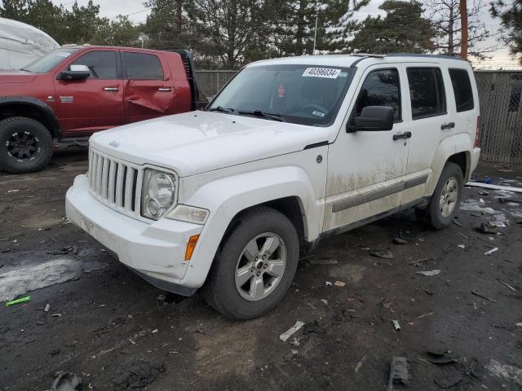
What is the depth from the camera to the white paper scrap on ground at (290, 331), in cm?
306.2
